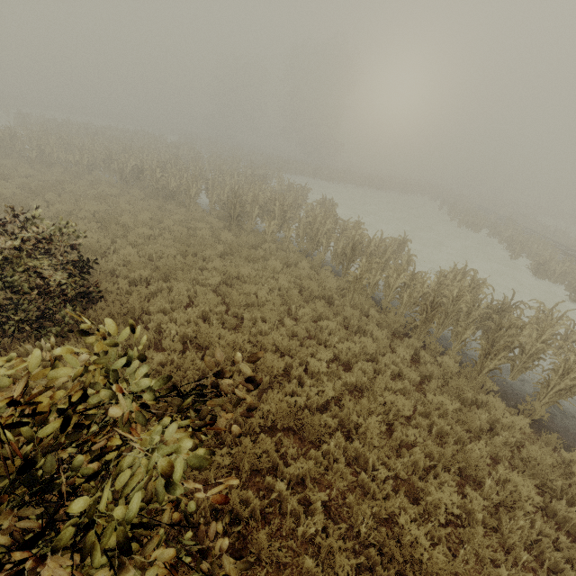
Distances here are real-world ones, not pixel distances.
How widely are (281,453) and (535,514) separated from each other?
436cm

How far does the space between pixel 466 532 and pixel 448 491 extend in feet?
1.88

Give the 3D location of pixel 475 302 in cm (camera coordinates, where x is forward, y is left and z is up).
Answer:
(959, -625, -49)

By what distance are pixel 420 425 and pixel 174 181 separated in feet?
57.0

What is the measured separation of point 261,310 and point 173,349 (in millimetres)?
2531

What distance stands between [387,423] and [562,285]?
1859 centimetres

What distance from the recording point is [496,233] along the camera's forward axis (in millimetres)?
26219

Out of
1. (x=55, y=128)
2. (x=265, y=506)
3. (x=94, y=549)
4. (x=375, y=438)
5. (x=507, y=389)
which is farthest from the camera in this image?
(x=55, y=128)

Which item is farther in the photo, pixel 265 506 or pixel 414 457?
pixel 414 457

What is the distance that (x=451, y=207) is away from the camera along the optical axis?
32.8 m

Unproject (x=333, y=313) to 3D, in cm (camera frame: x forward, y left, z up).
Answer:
(948, -150, -84)

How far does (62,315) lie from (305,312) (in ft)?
18.8

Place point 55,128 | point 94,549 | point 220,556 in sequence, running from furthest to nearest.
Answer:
point 55,128 → point 220,556 → point 94,549

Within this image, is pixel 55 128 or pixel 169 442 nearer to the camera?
pixel 169 442

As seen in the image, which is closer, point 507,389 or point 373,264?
point 507,389

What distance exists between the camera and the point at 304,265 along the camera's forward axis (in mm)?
11531

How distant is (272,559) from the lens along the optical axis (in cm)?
370

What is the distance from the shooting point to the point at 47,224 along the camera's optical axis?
19.3 feet

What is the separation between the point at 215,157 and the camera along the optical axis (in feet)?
97.6

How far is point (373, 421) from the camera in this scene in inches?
208

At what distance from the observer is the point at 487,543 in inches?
162
